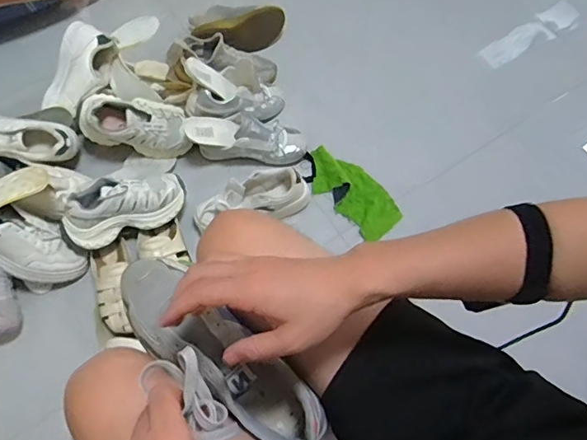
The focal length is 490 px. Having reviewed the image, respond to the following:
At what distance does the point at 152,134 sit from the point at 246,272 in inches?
31.30

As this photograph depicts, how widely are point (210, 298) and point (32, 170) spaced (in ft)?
2.361

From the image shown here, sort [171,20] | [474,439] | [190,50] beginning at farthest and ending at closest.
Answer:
[171,20], [190,50], [474,439]

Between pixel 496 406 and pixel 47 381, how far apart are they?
91.5 centimetres

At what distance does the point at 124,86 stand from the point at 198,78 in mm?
219

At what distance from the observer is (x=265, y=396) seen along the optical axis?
1.887 feet

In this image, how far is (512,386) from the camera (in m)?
0.507

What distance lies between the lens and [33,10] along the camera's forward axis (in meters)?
1.330

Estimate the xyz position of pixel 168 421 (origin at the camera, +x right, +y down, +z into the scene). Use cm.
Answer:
(-9.2, 14.8, 35.3)

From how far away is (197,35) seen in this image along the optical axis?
1.234 metres

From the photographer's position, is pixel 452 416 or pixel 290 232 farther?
pixel 290 232

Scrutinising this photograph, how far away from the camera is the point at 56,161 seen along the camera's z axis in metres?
1.089

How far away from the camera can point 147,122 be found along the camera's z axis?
42.61 inches

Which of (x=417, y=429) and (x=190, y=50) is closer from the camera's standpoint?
(x=417, y=429)

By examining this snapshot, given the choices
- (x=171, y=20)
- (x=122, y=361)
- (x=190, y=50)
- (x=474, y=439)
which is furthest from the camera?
(x=171, y=20)

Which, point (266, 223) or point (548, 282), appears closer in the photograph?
point (548, 282)

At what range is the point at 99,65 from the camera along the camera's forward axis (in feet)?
3.790

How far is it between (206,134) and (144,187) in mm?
188

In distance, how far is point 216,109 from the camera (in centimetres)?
111.5

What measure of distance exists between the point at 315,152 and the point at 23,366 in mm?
798

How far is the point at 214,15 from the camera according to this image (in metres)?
1.262

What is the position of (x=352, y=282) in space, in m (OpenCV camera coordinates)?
(0.048, 0.051, 0.404)

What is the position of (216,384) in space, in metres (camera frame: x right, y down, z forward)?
(-0.079, 0.168, 0.495)
